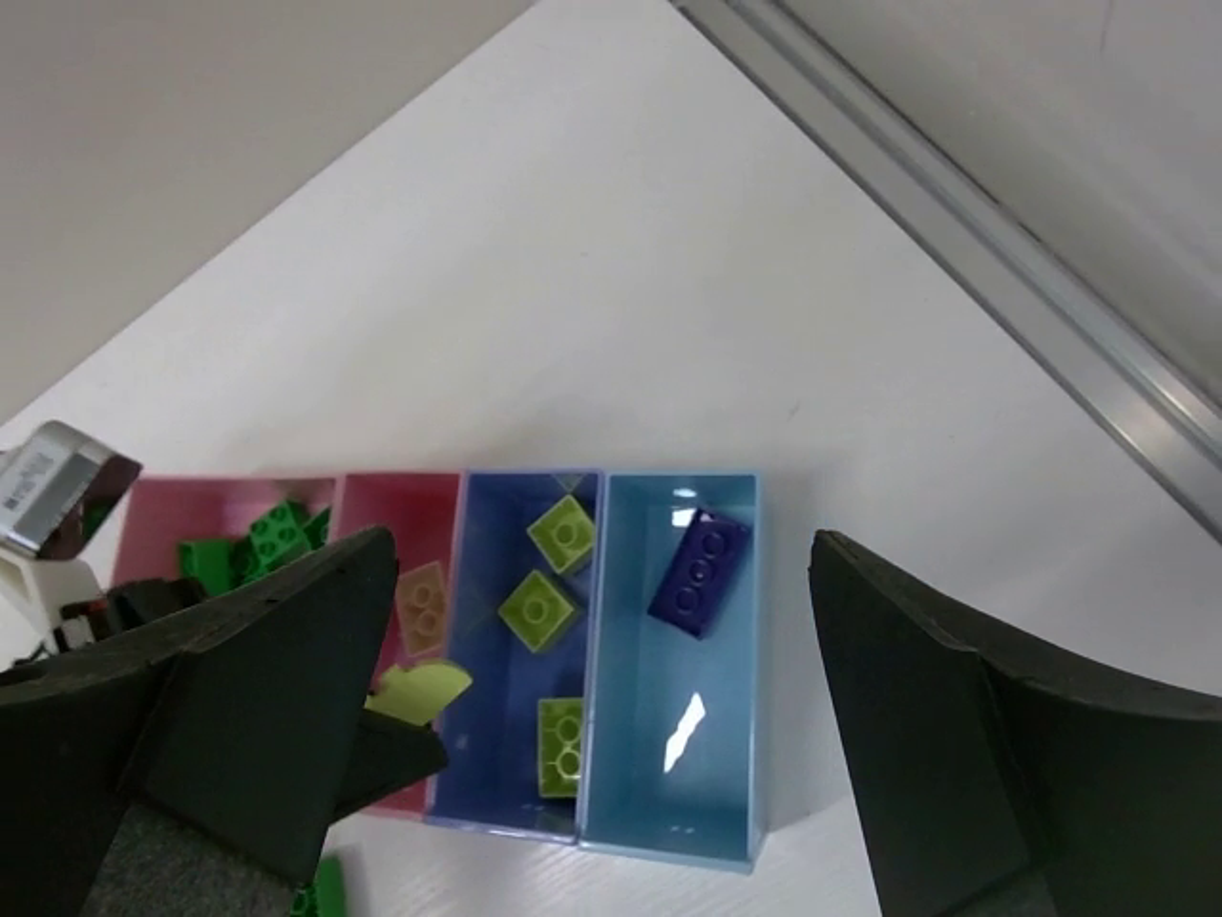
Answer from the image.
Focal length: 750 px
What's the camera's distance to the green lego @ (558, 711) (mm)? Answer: 383 mm.
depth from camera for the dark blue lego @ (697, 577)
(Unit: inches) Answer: 15.3 in.
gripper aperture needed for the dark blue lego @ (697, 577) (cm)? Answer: 3.1 cm.
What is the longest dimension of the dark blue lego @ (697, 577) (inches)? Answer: 2.4 in.
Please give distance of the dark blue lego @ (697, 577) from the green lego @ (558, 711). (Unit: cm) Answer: 9.9 cm.
